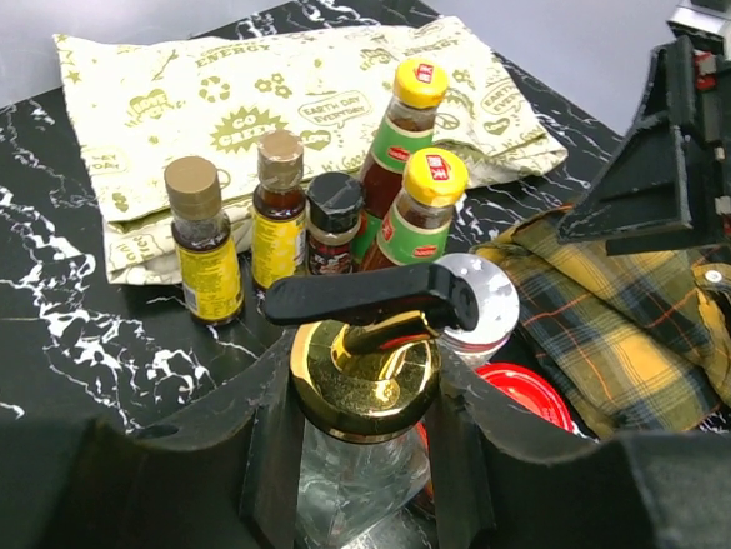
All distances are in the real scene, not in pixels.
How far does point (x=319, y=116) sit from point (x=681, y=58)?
~30.3 cm
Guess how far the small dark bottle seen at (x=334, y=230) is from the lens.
35.2 cm, roughly.
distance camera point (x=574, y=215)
Its depth is about 30.8 cm.
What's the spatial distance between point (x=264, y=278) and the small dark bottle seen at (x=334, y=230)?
Roughly 7.5 cm.
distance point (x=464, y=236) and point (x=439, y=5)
46.2 cm or so.
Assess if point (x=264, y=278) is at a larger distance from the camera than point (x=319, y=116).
no
